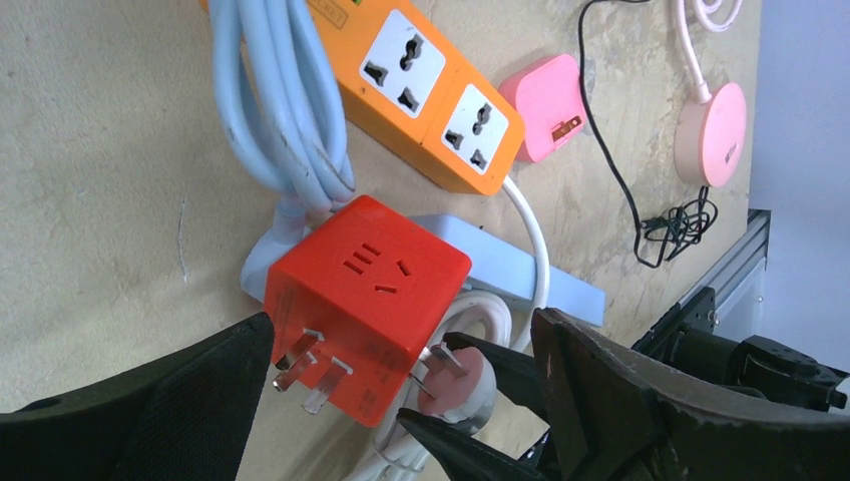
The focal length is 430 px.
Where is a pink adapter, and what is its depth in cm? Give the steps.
Location: (541, 92)
Edges: (533, 62), (557, 147)
Size in the image = sqrt((557 - 533)^2 + (147 - 62)^2) = 88 px
Physical size ≈ 5.6 cm
Distance from the camera = focal length * physical size / size in the image = 430 * 5.6 / 88 = 27.4 cm
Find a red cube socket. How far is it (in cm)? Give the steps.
Location: (364, 285)
Edges: (301, 383), (402, 216)
Size in the image = sqrt((402 - 301)^2 + (383 - 216)^2) = 195 px
Physical size ≈ 7.7 cm
Distance from the camera = focal length * physical size / size in the image = 430 * 7.7 / 195 = 17.0 cm
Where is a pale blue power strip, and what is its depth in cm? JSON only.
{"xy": [503, 263], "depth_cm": 23.8}
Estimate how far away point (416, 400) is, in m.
0.186
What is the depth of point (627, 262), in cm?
40.8
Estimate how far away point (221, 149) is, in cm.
18.0
